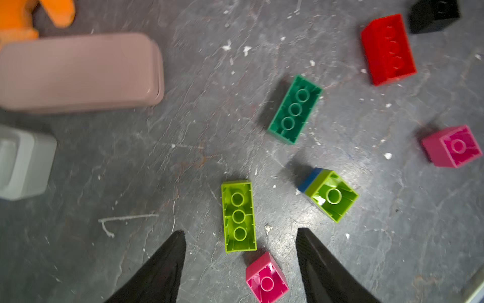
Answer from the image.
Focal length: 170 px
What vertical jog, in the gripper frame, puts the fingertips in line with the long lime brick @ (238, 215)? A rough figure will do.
Down by 5 centimetres
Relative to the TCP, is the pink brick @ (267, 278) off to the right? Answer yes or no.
Yes
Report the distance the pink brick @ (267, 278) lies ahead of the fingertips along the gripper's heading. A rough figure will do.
3 centimetres
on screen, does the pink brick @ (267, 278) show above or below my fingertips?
Below
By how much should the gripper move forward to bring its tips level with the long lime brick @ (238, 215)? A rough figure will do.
7 centimetres
